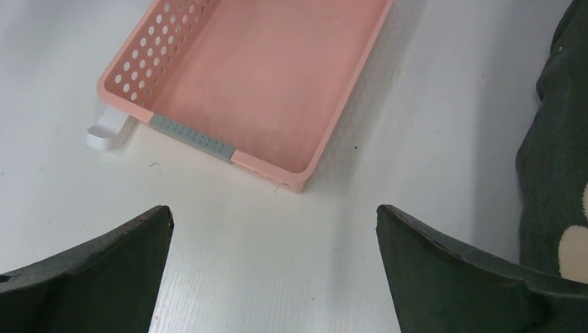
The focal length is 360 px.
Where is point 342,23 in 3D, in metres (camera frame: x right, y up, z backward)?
(0.056, 0.167, -0.429)

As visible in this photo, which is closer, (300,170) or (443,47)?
(300,170)

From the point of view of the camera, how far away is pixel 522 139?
0.38 metres

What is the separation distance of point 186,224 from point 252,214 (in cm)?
6.7

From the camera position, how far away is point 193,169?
1.230 ft

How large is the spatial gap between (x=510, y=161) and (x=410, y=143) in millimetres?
99

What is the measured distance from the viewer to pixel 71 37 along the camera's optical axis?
431mm

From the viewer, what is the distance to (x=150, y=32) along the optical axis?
1.150 ft

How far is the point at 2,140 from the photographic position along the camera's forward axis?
0.39 meters

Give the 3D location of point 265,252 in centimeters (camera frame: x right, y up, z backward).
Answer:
(-2.8, -8.3, -34.7)

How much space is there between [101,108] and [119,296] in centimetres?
35.9

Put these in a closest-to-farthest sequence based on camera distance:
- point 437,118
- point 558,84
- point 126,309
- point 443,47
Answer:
point 126,309, point 558,84, point 437,118, point 443,47

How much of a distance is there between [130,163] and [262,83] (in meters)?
0.17

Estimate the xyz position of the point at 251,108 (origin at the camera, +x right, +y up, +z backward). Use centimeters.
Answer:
(-4.6, 6.3, -39.4)

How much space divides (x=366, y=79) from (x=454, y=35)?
0.12m

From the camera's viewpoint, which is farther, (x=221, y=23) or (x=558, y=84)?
(x=221, y=23)

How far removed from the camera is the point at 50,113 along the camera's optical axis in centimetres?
39.8

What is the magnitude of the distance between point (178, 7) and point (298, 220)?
25.4 centimetres

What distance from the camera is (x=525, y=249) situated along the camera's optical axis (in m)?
0.30

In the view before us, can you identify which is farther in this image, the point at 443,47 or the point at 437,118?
the point at 443,47

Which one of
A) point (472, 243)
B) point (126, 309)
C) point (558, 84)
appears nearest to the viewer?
point (126, 309)

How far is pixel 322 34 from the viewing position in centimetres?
42.4

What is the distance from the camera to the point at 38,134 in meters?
0.39
